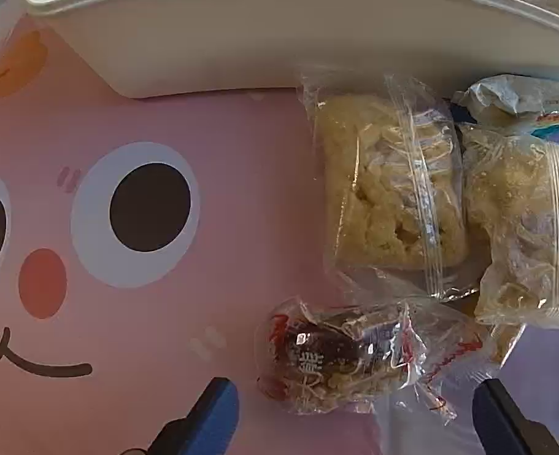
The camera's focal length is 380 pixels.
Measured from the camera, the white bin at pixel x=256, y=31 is thirteen centimetres away.
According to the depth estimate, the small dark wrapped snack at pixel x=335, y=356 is twelve centimetres from the camera.
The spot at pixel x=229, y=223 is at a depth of seventeen centimetres.
